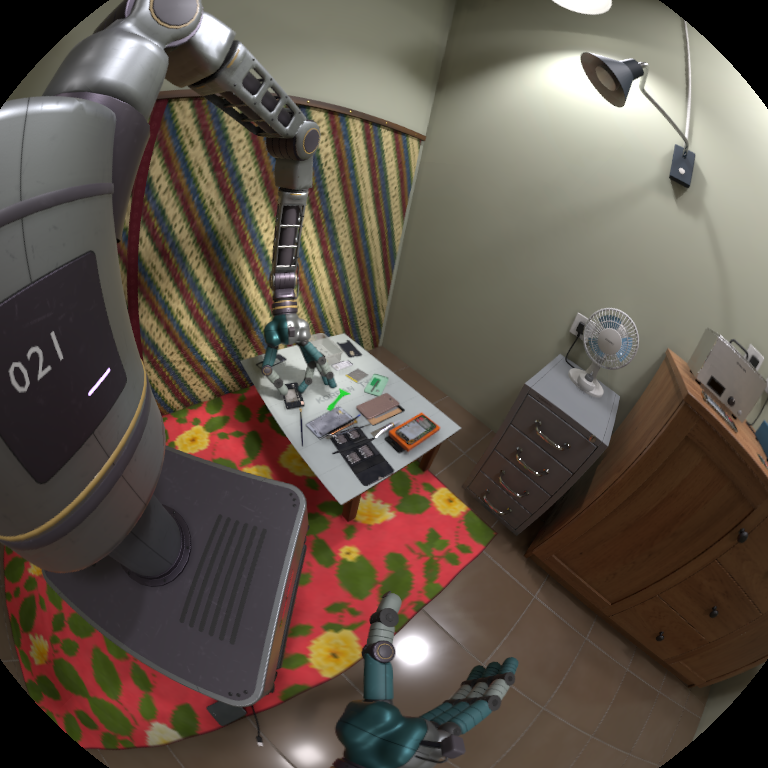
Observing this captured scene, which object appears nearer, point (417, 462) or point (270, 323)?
point (270, 323)

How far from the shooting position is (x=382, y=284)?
148.0 cm

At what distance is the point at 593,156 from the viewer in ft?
1.89

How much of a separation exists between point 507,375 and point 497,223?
0.66m

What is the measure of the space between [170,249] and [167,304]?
20.5cm

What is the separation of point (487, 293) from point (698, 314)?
883 millimetres

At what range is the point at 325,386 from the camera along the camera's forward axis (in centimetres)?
98.4

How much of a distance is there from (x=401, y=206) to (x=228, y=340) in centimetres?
103.4

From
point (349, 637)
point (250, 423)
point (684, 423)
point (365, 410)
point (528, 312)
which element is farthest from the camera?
point (250, 423)

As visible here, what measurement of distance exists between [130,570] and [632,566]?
4.137 feet

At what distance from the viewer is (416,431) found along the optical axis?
2.765 feet

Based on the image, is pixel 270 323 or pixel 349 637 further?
pixel 270 323

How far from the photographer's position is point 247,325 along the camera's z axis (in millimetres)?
1095

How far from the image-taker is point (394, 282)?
5.055ft

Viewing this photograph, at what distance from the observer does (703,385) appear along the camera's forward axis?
1.423 feet

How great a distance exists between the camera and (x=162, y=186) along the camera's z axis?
0.55 metres

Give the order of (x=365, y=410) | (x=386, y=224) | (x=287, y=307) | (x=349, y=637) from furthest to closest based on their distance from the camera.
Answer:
(x=386, y=224) > (x=365, y=410) > (x=287, y=307) > (x=349, y=637)

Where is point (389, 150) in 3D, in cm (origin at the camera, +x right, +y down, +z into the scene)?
(2.5, -105.4, 98.3)

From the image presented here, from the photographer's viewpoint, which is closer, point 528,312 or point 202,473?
point 202,473

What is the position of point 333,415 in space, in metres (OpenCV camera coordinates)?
(-0.158, 0.098, 0.876)

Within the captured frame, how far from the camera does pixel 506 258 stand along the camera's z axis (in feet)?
3.33

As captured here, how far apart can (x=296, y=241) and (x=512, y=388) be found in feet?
3.42

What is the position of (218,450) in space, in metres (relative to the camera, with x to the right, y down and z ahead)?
(-0.639, 0.257, 0.952)
